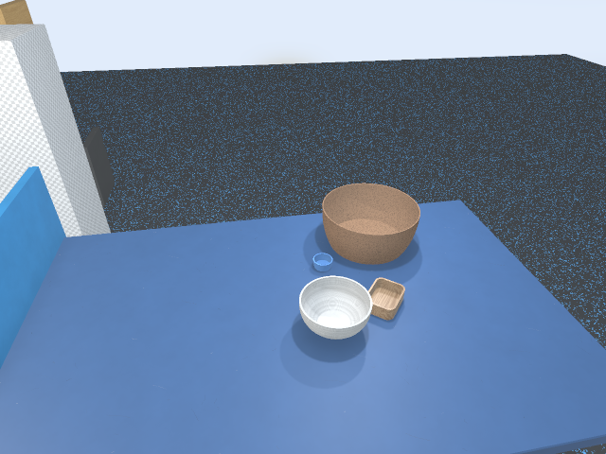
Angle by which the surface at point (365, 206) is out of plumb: 15°
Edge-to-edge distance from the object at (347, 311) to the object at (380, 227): 0.114 m
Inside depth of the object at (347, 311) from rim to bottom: 0.062 m
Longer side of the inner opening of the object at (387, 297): 0.078 m
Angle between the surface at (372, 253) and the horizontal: 77°
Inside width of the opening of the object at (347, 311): 0.133 m
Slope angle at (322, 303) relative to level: 44°
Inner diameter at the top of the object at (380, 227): 0.232 m
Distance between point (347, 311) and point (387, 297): 0.102 m
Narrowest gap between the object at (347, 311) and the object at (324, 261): 0.092 m
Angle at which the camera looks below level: 35°
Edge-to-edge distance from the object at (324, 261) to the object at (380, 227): 0.027 m
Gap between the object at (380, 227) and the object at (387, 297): 0.065 m
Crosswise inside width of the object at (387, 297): 0.059 m
